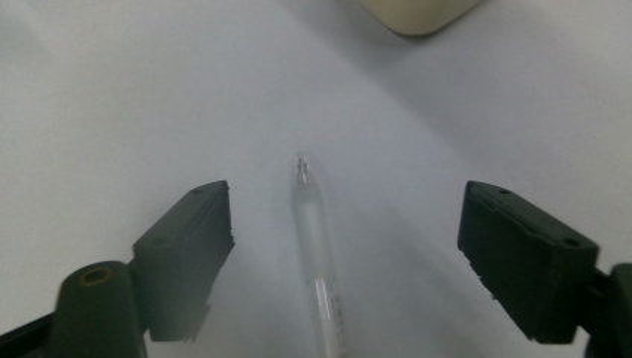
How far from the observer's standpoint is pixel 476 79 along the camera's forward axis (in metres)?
0.156

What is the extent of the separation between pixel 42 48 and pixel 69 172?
3.28 inches

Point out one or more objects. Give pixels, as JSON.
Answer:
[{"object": "clear pen", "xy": [318, 254]}]

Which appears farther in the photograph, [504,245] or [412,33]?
[412,33]

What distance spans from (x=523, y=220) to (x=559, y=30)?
0.143 m

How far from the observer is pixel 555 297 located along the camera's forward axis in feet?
0.213

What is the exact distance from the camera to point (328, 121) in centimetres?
15.5

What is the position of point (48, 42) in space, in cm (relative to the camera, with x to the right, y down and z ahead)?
(-15.3, -7.9, 18.5)

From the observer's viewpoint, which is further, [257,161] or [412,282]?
[257,161]

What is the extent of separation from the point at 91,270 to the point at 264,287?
0.262 feet

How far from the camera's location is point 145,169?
0.156m

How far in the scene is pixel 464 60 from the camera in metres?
0.160

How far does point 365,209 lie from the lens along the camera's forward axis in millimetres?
141

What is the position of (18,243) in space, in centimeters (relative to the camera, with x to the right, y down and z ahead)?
(-13.7, 3.0, 14.9)

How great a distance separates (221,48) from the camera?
17.4 centimetres

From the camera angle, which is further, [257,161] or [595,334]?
[257,161]

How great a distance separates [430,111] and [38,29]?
227 mm

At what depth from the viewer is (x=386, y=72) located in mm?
161
